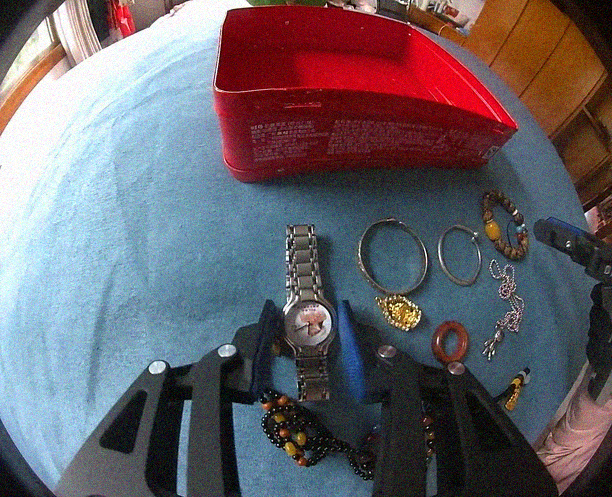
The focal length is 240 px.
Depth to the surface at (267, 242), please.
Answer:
roughly 12.8 cm
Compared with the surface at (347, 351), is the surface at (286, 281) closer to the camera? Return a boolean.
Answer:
false
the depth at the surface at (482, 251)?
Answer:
roughly 14.8 cm
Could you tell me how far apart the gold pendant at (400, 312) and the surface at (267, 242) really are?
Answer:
roughly 8.5 cm
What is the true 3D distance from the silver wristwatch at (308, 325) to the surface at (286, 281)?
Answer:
roughly 2.5 cm
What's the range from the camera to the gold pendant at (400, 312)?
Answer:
roughly 12.4 cm
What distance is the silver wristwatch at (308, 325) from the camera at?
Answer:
roughly 10.9 cm
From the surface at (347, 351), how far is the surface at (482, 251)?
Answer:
roughly 14.2 cm
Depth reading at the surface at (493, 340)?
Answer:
roughly 12.6 cm
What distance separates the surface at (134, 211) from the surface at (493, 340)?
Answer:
roughly 27.0 cm
